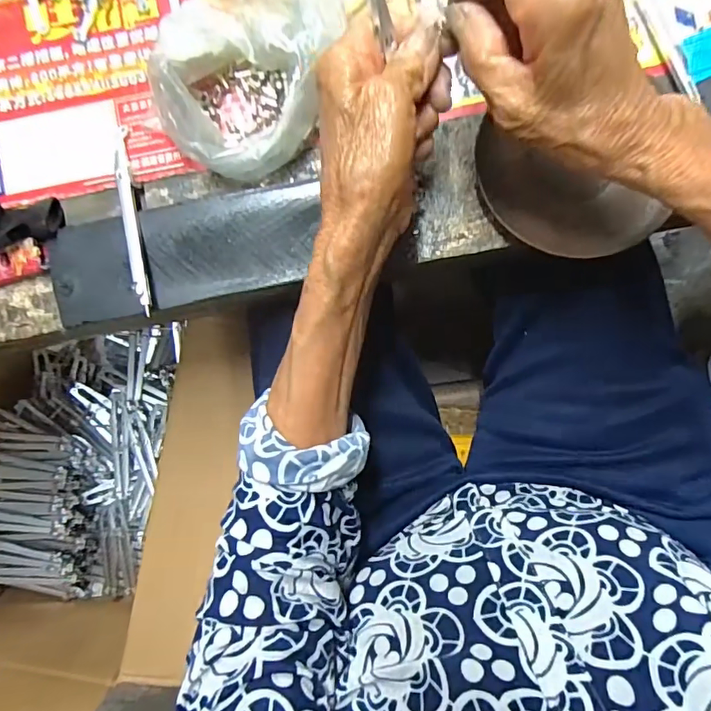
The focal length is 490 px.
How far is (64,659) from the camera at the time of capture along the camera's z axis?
59.4cm

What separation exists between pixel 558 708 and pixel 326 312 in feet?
0.621

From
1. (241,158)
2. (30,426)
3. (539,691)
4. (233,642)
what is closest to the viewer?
(539,691)

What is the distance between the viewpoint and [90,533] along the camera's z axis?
605 mm

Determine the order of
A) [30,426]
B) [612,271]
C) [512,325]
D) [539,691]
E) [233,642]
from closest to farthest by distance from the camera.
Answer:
1. [539,691]
2. [233,642]
3. [612,271]
4. [512,325]
5. [30,426]

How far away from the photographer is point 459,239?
294 millimetres

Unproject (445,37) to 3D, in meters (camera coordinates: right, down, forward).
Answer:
(0.042, -0.149, 0.229)

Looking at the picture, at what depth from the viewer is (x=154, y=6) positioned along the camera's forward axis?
31.0 centimetres

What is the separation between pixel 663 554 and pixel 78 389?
1.952 feet

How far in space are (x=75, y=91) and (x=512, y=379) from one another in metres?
0.361

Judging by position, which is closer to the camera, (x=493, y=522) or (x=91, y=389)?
(x=493, y=522)

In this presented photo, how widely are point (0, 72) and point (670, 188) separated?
0.387 metres

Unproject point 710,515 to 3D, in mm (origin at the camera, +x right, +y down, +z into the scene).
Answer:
(253, 113, 346)

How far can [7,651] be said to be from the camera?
0.576 meters

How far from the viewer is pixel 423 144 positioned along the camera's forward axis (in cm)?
25.0

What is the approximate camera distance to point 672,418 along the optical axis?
13.55 inches

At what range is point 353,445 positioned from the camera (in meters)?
0.249

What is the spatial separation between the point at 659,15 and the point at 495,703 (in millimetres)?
379

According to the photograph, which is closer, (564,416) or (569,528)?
(569,528)

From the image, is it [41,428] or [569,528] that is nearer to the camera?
[569,528]

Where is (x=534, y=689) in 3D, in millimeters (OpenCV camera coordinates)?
(76, 142, 209)

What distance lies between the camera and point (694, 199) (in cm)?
20.8

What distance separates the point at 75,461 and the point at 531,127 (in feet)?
1.888
